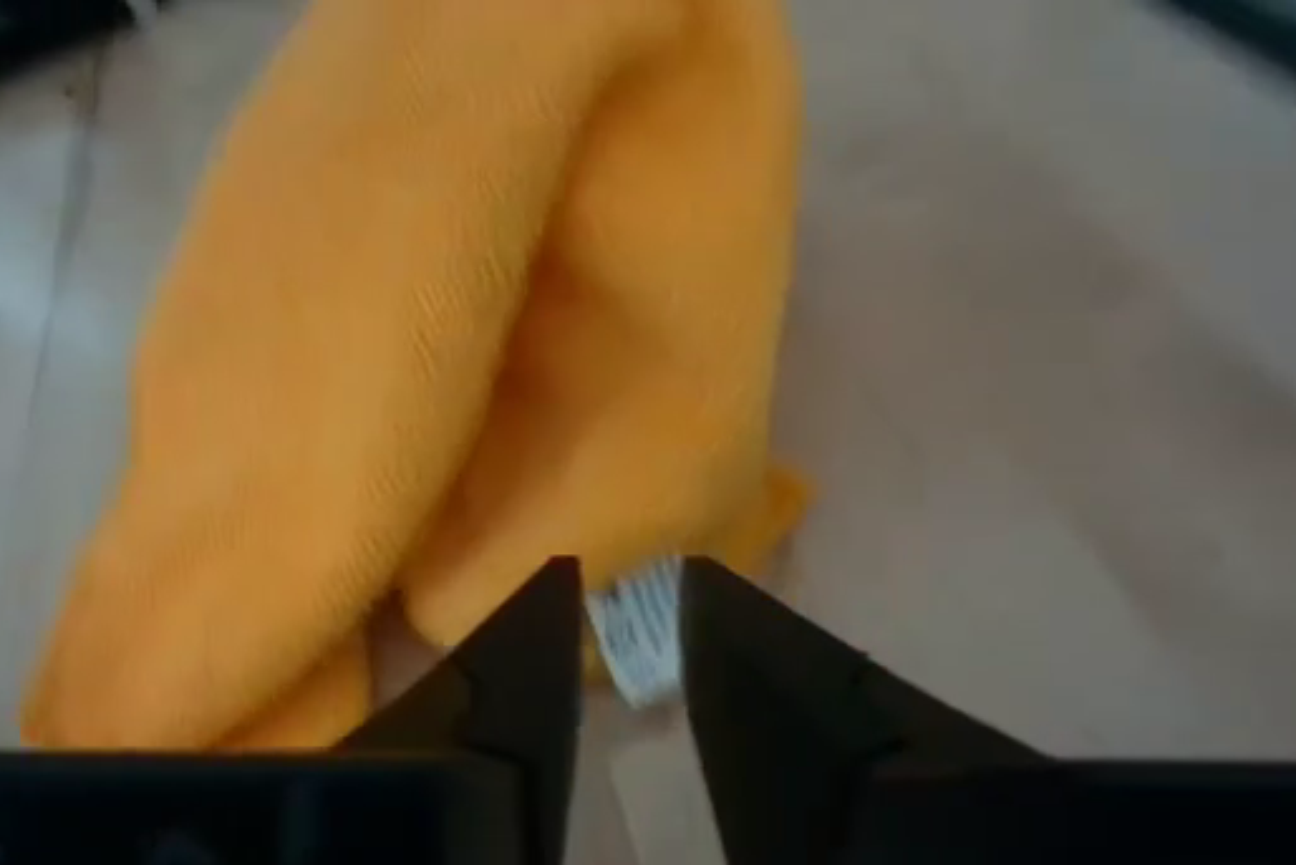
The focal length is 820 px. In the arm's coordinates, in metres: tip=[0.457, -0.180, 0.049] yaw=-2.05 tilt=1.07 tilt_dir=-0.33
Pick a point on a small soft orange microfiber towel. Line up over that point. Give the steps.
Small soft orange microfiber towel: at (460, 344)
Going straight down, the gripper lands at: (692, 724)
Gap right in the image ≈ -0.023 m
Gap up in the image ≈ 0.039 m
Image right, in the arm's axes = (cos(yaw), sin(yaw)) = (cos(-2.05), sin(-2.05)) = (-0.461, -0.887)
Image up, in the arm's axes = (-sin(yaw), cos(yaw)) = (0.887, -0.461)
Move = gap right × image right + gap up × image up = -0.023 × (-0.461, -0.887) + 0.039 × (0.887, -0.461) = (0.045, 0.002) m
Goal = tip + move = (0.457, -0.180) + (0.045, 0.002) = (0.502, -0.178) m
Length of the move = √(0.045² + 0.002²) = 0.045 m
Lined up already (within 0.02 m)? 0.045 ≥ 0.02, so no
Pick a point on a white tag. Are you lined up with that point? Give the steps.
White tag: at (634, 606)
Going straight down, the gripper lands at: (692, 724)
Gap right in the image ≈ -0.006 m
Gap up in the image ≈ 0.015 m
Image right, in the arm's axes = (cos(yaw), sin(yaw)) = (cos(-2.05), sin(-2.05)) = (-0.461, -0.887)
Image up, in the arm's axes = (-sin(yaw), cos(yaw)) = (0.887, -0.461)
Move = gap right × image right + gap up × image up = -0.006 × (-0.461, -0.887) + 0.015 × (0.887, -0.461) = (0.016, -0.002) m
Goal = tip + move = (0.457, -0.180) + (0.016, -0.002) = (0.473, -0.182) m
Length of the move = √(0.016² + (-0.002)²) = 0.016 m
Lined up (within 0.02 m)? 0.016 < 0.02, so yes
